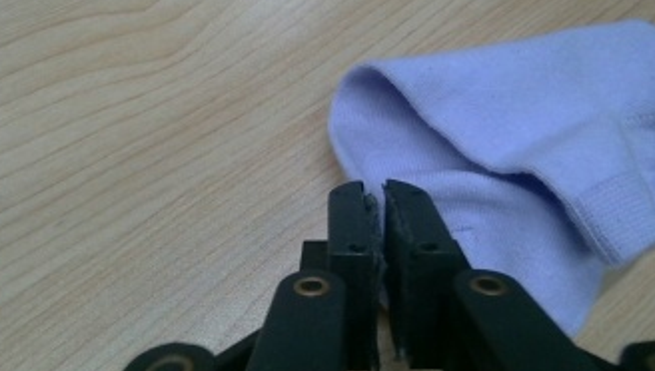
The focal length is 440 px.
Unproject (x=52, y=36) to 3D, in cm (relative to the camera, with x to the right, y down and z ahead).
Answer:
(-9.2, -5.0, 14.6)

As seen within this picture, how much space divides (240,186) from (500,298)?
77 mm

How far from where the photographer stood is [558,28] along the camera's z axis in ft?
0.490

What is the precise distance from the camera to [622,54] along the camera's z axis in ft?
0.423

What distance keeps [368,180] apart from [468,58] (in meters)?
0.039

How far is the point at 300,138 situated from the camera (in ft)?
0.422

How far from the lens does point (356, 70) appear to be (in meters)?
0.103

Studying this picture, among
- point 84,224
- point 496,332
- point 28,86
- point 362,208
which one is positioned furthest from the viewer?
point 28,86

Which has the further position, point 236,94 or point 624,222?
point 236,94

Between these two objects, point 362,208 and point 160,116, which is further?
point 160,116

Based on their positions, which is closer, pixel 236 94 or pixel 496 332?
pixel 496 332

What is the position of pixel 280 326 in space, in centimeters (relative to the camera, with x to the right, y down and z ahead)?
(-0.7, 2.0, 6.0)

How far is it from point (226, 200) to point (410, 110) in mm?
54

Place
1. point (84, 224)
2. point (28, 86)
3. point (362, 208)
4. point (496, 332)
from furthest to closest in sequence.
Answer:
point (28, 86), point (84, 224), point (362, 208), point (496, 332)

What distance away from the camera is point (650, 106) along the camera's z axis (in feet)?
0.352

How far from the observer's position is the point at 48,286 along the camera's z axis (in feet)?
0.355

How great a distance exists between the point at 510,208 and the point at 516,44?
4.6 centimetres

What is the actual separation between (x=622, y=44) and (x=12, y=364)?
7.31 inches

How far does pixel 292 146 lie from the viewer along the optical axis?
0.418ft

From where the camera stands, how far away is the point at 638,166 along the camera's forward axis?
0.099 m

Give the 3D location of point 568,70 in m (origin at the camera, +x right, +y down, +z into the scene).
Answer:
(0.062, -0.030, 0.111)

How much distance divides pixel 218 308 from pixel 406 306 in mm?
52

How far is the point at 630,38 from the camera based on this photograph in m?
0.132
